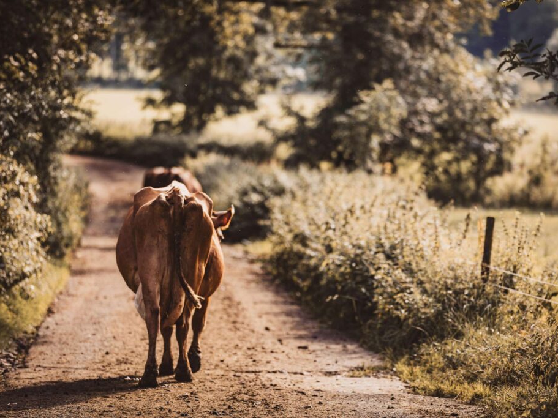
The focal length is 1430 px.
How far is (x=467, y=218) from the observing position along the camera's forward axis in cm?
2017

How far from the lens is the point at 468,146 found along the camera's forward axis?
177 ft

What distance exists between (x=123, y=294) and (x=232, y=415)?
1352cm

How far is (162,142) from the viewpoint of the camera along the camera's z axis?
71489 millimetres

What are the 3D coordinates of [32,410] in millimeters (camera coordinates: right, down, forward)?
(-2079, 1701, 12065)

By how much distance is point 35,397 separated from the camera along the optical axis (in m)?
13.1

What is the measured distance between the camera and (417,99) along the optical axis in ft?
177

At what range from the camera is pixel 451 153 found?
55.4 m

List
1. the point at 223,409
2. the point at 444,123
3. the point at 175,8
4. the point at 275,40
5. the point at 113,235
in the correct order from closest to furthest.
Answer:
the point at 223,409, the point at 175,8, the point at 113,235, the point at 444,123, the point at 275,40

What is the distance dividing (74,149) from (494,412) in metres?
63.6

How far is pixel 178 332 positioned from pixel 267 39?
57.0 m

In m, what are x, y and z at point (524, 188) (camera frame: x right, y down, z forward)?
(9.27, -0.76, 53.80)

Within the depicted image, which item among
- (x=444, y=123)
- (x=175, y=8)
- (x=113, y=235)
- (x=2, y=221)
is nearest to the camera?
(x=2, y=221)

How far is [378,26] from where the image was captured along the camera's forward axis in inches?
2017

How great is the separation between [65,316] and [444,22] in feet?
108

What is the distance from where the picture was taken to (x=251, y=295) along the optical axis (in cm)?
2655

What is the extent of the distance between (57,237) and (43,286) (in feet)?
20.7

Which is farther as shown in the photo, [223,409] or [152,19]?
[152,19]

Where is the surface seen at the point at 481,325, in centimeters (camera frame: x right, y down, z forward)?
(238, 137, 1675)

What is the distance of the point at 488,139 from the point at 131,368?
130 feet

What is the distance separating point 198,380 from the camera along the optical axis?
49.1ft

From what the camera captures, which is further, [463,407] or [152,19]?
[152,19]

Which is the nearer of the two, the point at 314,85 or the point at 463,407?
the point at 463,407
